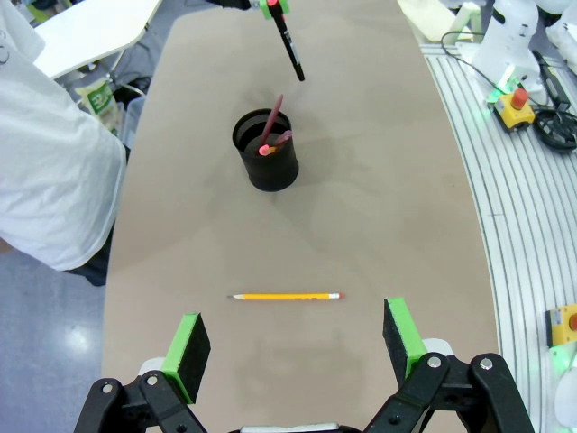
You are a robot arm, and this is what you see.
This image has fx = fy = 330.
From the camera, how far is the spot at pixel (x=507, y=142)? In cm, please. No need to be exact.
64 cm
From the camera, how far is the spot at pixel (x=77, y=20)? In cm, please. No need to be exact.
92 cm
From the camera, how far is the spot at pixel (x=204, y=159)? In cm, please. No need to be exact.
55 cm
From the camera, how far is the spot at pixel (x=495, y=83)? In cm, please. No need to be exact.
67 cm
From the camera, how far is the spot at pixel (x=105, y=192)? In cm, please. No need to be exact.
63 cm
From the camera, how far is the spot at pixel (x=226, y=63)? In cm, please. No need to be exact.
64 cm
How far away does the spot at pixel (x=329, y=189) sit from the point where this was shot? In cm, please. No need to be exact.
50 cm
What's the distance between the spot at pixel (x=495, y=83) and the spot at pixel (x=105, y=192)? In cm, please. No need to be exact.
97 cm
